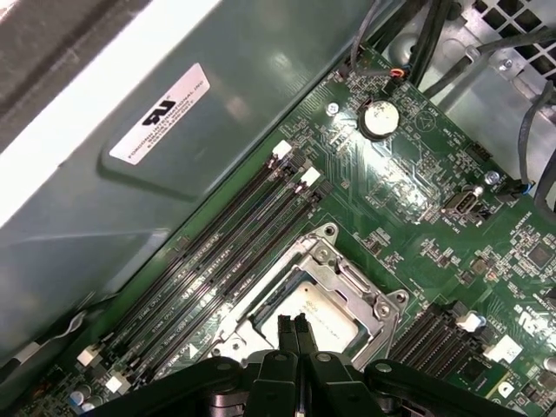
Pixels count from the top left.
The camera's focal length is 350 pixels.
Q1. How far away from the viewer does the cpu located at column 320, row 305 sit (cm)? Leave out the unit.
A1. 19.0

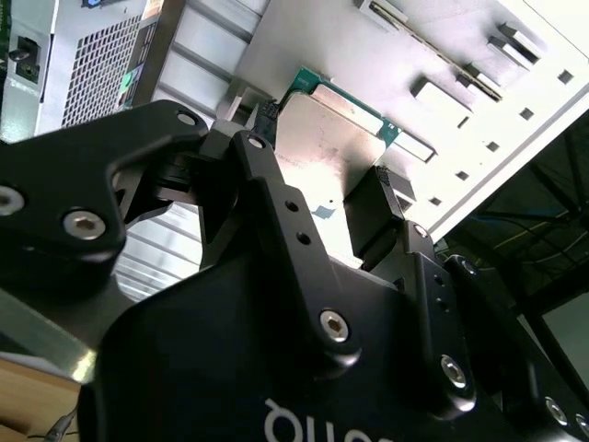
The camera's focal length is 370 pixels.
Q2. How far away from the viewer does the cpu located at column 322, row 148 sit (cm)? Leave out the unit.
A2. 14.6

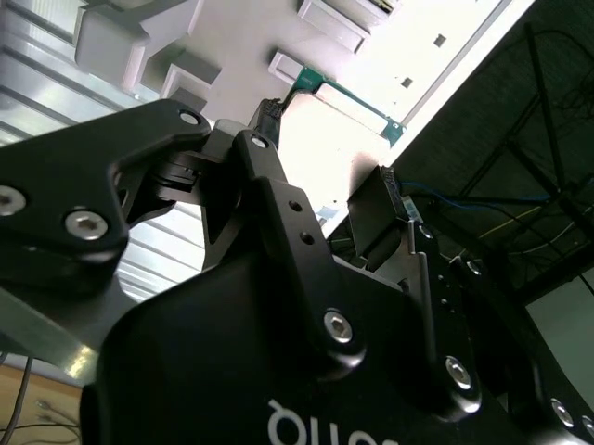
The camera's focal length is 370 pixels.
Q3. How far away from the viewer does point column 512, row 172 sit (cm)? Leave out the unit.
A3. 126.9

